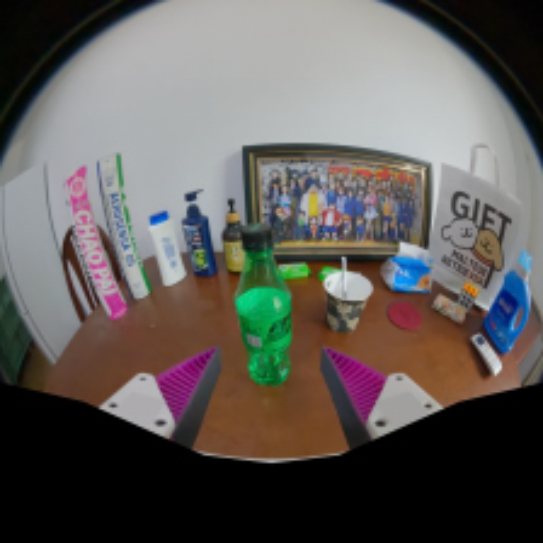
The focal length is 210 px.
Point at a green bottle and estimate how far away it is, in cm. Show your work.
Position in the image: (263, 299)
Edge pixels: (236, 304), (289, 304)
Span in pixels = 289 - 236 = 53 px
Physical span ≈ 5.7 cm
Depth = focal length × physical span / span in pixels = 210 × 5.7 / 53 = 22.6 cm
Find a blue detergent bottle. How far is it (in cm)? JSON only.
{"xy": [195, 224], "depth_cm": 51.7}
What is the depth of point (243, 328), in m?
0.24
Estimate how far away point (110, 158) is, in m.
0.32
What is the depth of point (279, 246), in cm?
63.9
